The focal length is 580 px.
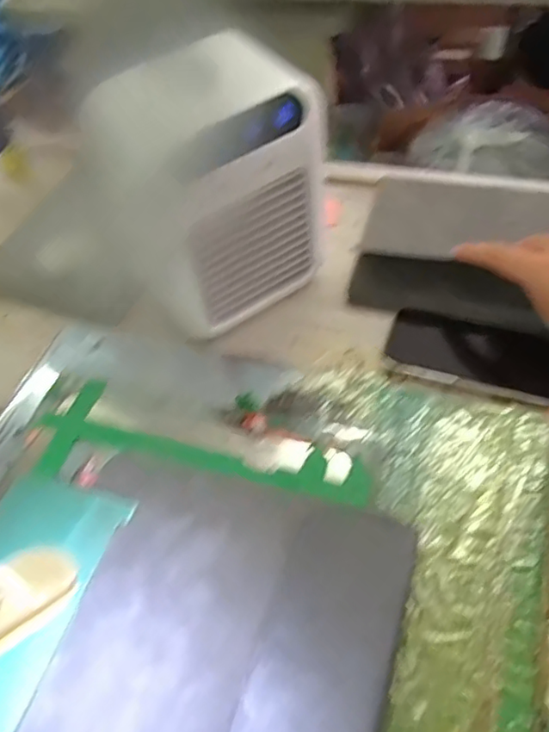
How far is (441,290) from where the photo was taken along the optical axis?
525 mm

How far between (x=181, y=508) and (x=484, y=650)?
0.228 m

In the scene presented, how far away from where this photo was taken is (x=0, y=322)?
60.7cm

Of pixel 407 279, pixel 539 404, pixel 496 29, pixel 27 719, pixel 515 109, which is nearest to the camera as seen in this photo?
pixel 27 719

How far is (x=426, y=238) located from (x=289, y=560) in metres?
0.315

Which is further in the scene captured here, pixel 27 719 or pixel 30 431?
pixel 30 431

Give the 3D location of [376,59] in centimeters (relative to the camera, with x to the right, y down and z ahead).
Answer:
(29.6, -88.7, 168.6)

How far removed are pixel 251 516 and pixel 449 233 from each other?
31.4 cm

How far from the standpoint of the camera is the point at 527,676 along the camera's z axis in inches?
13.99

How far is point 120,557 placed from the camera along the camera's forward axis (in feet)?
1.397

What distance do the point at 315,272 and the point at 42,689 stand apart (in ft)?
1.351

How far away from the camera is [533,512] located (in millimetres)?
413

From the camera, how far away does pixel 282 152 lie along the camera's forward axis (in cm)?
45.1

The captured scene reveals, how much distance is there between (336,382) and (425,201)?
0.766ft

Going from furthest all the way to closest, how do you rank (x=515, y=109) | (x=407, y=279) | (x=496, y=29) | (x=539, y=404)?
(x=496, y=29) > (x=515, y=109) > (x=407, y=279) > (x=539, y=404)

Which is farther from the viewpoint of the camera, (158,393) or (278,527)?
(158,393)

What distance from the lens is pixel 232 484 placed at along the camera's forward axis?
448mm

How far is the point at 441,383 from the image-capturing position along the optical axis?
492 mm

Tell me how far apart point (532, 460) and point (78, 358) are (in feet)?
1.294

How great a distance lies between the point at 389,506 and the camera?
0.424 metres

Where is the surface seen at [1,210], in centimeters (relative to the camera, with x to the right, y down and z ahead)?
(-32.3, -18.4, 68.8)

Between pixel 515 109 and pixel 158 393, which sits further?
pixel 515 109

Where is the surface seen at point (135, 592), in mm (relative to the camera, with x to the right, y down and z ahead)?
(-98, 160, 411)
